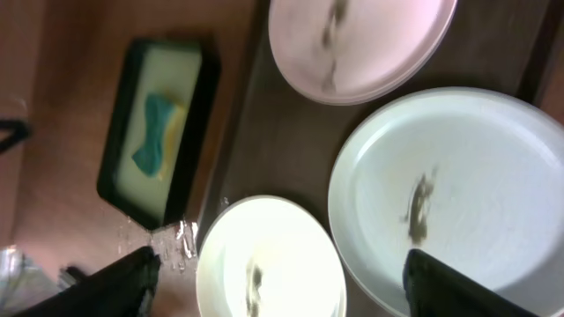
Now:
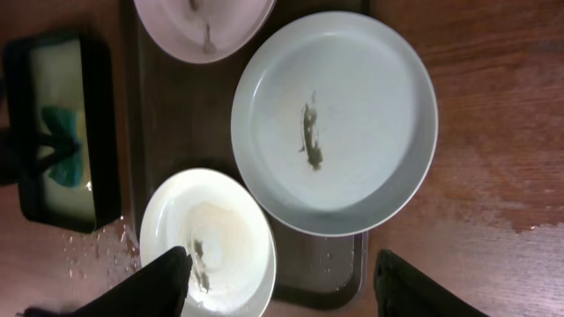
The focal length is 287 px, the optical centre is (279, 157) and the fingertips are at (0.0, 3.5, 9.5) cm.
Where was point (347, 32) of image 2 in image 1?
[497, 117]
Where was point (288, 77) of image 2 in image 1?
[411, 143]
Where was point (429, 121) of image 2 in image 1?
out of view
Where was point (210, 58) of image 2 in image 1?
[326, 99]
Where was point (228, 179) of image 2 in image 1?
[313, 220]
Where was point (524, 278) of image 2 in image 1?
out of view
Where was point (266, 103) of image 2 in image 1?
[377, 161]
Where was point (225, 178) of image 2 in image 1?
[309, 218]
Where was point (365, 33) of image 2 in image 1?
[519, 124]
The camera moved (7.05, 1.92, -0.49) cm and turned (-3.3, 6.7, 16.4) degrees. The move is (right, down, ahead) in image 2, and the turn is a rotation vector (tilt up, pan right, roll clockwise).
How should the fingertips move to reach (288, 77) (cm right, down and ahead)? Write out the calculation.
Match in image 1: (411, 143)
Lens distortion: small
Without the rotation = (411, 143) rotated by (3.3, -6.7, -16.4) degrees = (362, 97)
Shift in x = 362 − 288 = 74 px
Pixels from centre = 362 − 279 = 83 px
Depth = (focal length × move right − pixels from centre × move ahead) ÷ shift = (287 × 7.05 − 83 × (-0.49)) ÷ 74 = (2023.35 − (-40.67)) ÷ 74 = 2064.02 ÷ 74 = 27.9 cm
Right of the camera = (x − centre x) × depth ÷ focal length = (288 − 279) × 27.9 ÷ 287 = 0.9 cm
Down from the camera = (y − centre y) × depth ÷ focal length = (77 − 157) × 27.9 ÷ 287 = -7.8 cm
Offset = (right, down, depth) − fingertips = (0.9, -7.8, 27.9) − (0.0, 3.5, 9.5) = (0.9, -11.3, 18.4) cm
Between the fingers? no
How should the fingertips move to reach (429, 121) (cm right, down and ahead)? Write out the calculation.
Match in image 1: out of view, so can't triangulate
Estimated depth ≈ 22.6 cm
Right of the camera ≈ 12.0 cm
Down from the camera ≈ -2.9 cm
Offset = (right, down, depth) − fingertips = (12.0, -2.9, 22.6) − (0.0, 3.5, 9.5) = (12.0, -6.4, 13.1) cm
Between the fingers? no
